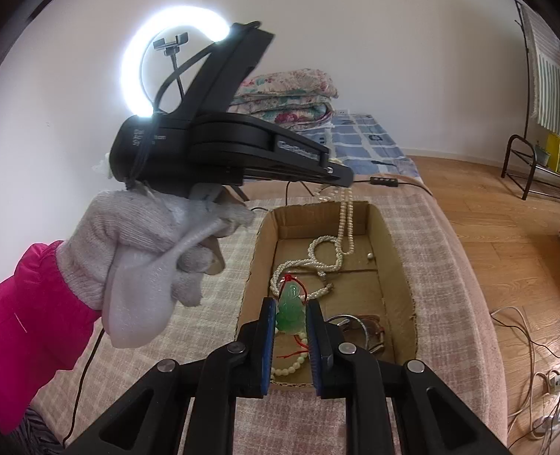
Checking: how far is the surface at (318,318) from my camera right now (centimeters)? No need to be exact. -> 9cm
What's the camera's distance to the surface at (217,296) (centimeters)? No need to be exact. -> 32cm
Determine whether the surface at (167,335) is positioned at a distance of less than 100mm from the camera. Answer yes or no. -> no
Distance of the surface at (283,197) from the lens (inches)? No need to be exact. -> 20in
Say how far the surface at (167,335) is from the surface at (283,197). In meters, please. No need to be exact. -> 0.37m
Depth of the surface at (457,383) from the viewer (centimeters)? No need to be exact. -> 14cm
